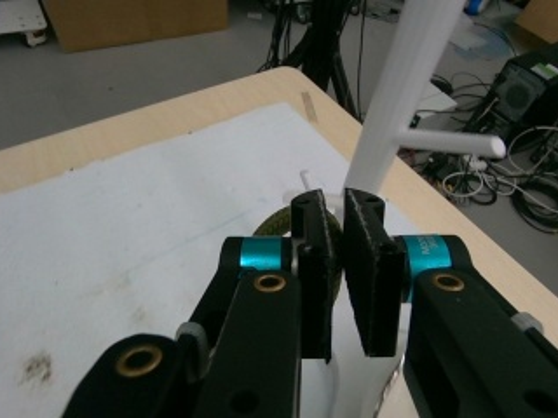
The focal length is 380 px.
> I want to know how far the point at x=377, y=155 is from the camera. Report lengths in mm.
181 millimeters
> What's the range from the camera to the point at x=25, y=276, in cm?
31.4 centimeters
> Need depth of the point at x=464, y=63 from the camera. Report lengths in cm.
190.8 centimeters
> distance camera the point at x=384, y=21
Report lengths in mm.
2094 millimeters
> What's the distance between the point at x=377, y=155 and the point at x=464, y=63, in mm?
2084 millimeters
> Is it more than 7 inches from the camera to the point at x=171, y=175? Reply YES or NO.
YES
